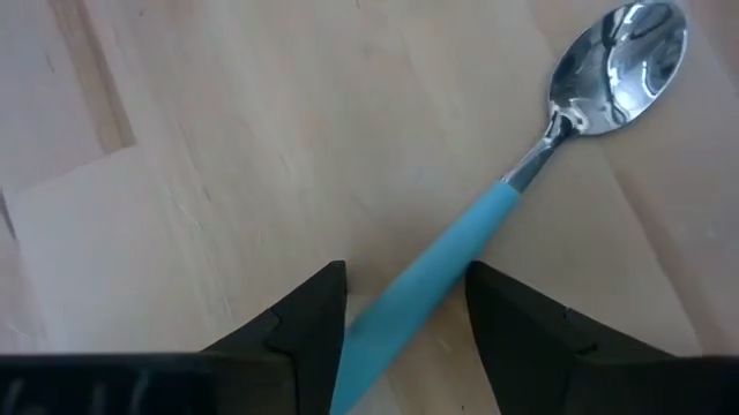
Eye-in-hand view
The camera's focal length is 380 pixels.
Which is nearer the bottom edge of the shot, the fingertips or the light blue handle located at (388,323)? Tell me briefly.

The light blue handle located at (388,323) is closer to the bottom edge than the fingertips.

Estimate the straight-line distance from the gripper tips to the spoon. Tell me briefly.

It measures 0.079 m.

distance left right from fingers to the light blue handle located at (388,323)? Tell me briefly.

From here, 0.006 m left.

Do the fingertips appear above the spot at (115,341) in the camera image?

Yes.

